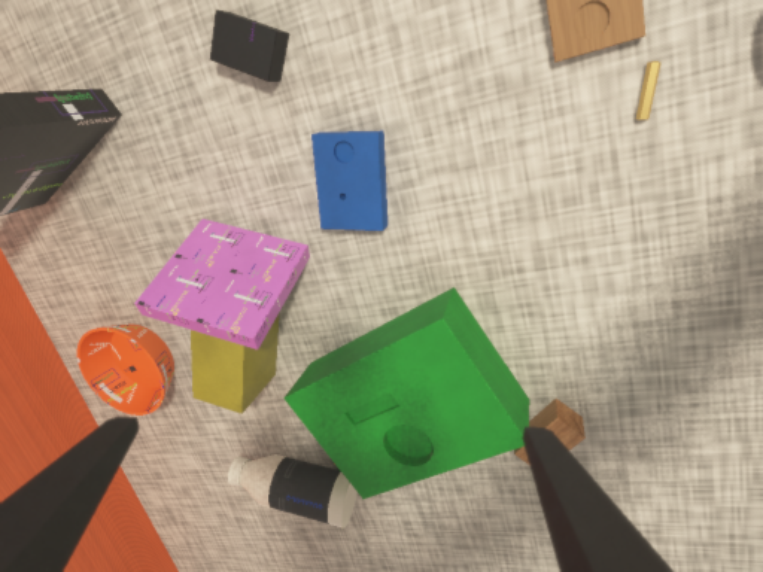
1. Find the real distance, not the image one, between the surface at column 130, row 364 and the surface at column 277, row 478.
0.214m
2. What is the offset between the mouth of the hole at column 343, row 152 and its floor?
0.004m
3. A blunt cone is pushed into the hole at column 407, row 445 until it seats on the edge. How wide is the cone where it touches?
0.044m
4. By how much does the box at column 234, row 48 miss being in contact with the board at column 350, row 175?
0.048m
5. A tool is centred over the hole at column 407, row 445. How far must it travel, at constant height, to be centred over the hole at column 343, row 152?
0.242m
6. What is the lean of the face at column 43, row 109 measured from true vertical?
0 degrees
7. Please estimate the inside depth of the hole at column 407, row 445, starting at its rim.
0.011m
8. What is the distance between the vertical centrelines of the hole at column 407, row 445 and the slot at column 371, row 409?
0.044m
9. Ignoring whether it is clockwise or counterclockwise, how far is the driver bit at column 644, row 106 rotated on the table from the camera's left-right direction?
90 degrees
